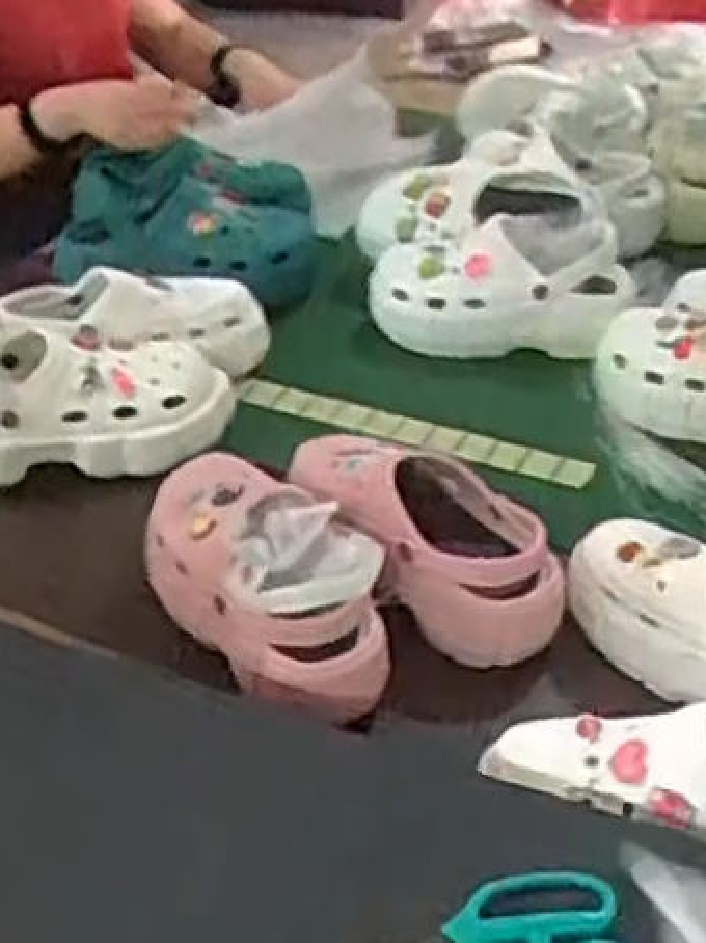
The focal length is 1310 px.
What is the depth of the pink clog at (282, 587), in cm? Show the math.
Opposite edges: (145, 530), (389, 647)
Real span ~ 19.1 cm
Span in the image = sqrt((389 - 145)**2 + (647 - 530)**2) = 271 px
Distance from the camera = focal length * real span / span in the image = 1310 * 19.1 / 271 = 92.3 cm
